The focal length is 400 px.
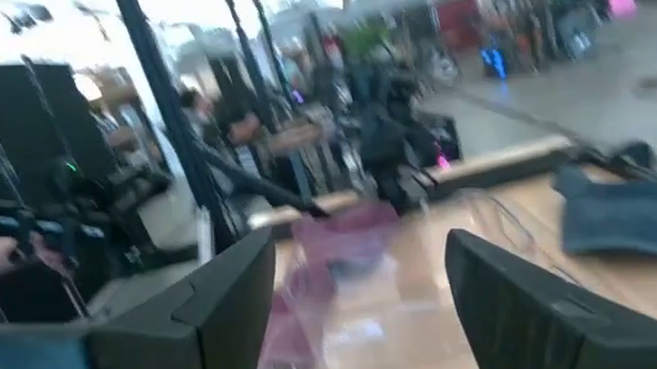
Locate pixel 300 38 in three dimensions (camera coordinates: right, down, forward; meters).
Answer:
(-0.245, -1.277, 3.547)

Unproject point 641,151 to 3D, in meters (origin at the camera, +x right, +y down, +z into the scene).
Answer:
(0.519, -0.055, 0.675)

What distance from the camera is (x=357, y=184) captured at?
0.83 metres

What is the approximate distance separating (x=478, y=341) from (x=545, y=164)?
77.5 cm

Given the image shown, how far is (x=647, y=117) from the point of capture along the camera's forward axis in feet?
10.07

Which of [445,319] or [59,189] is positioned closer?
[445,319]

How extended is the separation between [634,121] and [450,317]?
342.7 cm

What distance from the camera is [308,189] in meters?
2.26

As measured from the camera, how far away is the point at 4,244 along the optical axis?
720mm

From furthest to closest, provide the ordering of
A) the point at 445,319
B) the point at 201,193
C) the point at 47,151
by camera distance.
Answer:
1. the point at 47,151
2. the point at 201,193
3. the point at 445,319

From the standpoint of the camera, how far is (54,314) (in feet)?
7.74

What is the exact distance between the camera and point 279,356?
1.532 feet

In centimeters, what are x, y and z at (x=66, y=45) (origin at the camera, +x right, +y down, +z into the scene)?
(-256.9, -136.7, 387.9)

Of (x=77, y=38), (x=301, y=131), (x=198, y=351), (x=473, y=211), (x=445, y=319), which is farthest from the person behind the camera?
(x=77, y=38)

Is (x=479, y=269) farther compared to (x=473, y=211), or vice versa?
(x=473, y=211)

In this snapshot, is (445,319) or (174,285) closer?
(174,285)

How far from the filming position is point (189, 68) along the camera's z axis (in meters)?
3.01

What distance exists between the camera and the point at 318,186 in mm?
2318

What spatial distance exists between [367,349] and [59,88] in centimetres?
336.5

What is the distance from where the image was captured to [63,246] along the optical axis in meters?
0.72

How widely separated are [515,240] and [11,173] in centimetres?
274.8

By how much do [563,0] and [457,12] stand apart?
1266 mm

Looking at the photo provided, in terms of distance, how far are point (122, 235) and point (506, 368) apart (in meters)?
0.92
